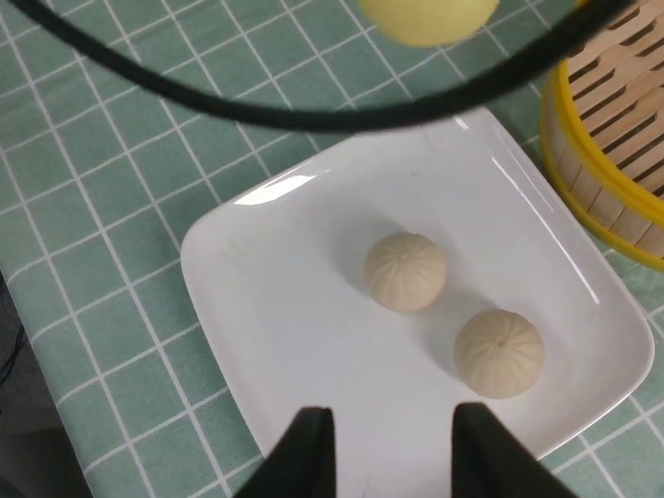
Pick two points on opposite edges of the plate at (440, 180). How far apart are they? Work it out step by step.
Real size ≈ 24.5 cm
Edges: (240, 410), (576, 222)
Apparent size = √((576 − 240)² + (410 − 222)²) = 385 px
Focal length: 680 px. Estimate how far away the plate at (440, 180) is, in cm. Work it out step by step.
Depth = focal length × real size / apparent size = 680 × 24.5 / 385 = 43.3 cm
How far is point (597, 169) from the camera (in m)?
0.41
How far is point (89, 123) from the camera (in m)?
0.52
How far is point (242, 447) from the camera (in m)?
0.42
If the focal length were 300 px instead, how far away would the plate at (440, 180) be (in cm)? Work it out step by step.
Depth = focal length × real size / apparent size = 300 × 24.5 / 385 = 19.1 cm
